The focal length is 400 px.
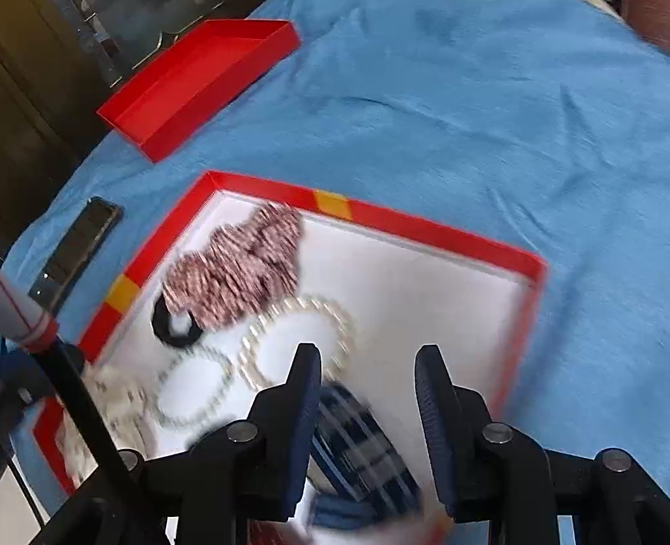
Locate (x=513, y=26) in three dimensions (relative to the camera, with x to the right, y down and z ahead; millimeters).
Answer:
(181, -252, 324)

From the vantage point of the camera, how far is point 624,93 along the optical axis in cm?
25.1

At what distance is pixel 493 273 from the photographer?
0.214m

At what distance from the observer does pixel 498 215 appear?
9.45 inches

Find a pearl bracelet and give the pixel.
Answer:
(301, 337)

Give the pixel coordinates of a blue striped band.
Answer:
(366, 448)

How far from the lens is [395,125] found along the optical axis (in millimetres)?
308

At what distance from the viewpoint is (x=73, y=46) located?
0.619 metres

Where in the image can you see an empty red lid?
(197, 89)

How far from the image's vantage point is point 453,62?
33.1 cm

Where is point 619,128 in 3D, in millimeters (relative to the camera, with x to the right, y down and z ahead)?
(218, -109, 236)

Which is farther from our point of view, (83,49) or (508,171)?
(83,49)

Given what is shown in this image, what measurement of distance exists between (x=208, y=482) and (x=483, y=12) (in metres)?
0.459

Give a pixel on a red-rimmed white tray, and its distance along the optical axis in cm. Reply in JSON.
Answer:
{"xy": [523, 317], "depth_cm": 19.6}

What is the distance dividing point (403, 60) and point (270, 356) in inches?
12.14

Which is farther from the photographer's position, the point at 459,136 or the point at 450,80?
the point at 450,80

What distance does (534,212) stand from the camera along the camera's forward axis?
0.233 metres

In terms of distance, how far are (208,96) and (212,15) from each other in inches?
24.67

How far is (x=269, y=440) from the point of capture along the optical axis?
0.260 feet

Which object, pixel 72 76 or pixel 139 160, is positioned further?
pixel 72 76

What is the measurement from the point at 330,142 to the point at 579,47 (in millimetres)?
271
